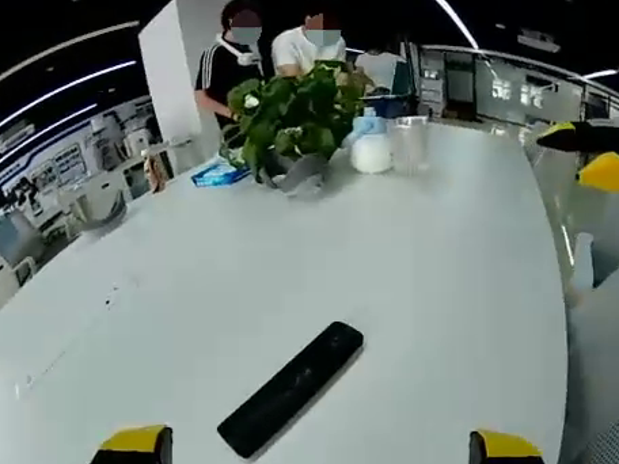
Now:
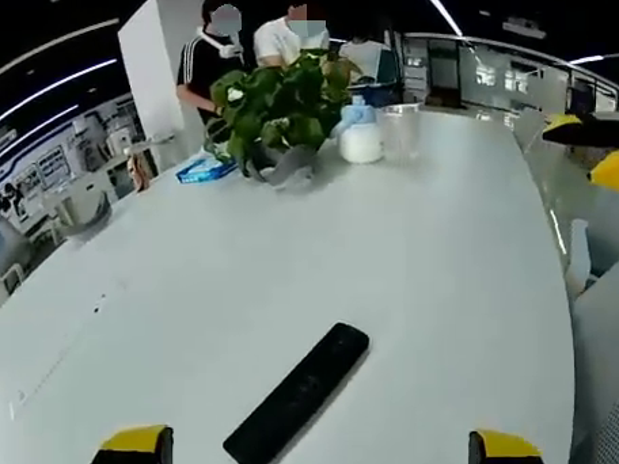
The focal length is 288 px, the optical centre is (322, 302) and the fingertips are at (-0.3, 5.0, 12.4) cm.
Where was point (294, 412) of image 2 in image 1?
[288, 400]
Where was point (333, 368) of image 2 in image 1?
[327, 362]
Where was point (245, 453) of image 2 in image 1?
[238, 436]
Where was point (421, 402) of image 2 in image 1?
[411, 399]
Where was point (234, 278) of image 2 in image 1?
[241, 278]
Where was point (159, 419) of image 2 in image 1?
[158, 420]
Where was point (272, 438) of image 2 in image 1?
[265, 423]
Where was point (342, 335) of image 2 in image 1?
[338, 333]
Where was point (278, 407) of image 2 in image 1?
[273, 395]
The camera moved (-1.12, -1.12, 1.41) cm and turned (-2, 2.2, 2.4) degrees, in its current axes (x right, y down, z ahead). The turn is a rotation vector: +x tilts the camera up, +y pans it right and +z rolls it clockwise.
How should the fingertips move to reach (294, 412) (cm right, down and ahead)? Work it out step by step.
Same point in image 1: (288, 400)
Lens distortion: too large to triangulate
Depth by eye ~ 20.6 cm
Right of the camera ~ -2.1 cm
Down from the camera ~ 8.3 cm
From the fingertips = (right, down, depth) - fingertips = (-2.1, 8.3, 20.6) - (-0.3, 5.0, 12.4) = (-1.8, 3.3, 8.2) cm
Would the fingertips close on that exact spot? no
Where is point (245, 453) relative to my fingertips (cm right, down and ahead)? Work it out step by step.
Same point in image 1: (238, 436)
Lens distortion: too large to triangulate
Depth by eye ~ 18.3 cm
Right of the camera ~ -5.6 cm
Down from the camera ~ 11.0 cm
From the fingertips = (right, down, depth) - fingertips = (-5.6, 11.0, 18.3) - (-0.3, 5.0, 12.4) = (-5.3, 6.0, 5.9) cm
Would the fingertips close on that exact spot? no
